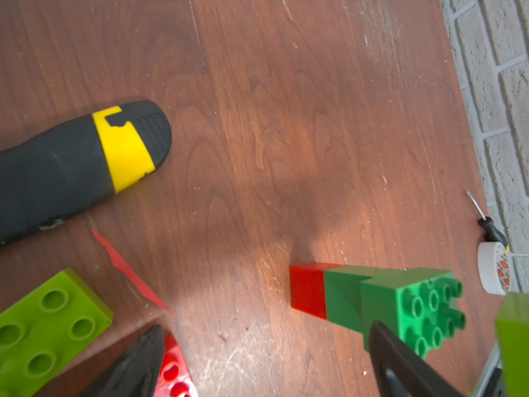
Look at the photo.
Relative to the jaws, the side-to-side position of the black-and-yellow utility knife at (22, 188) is 10.8 cm left.
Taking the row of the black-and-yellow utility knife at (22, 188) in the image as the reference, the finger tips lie below it.
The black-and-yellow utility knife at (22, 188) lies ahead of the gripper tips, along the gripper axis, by 2.8 cm.
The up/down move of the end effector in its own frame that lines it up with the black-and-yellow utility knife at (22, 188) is 4.9 cm up.
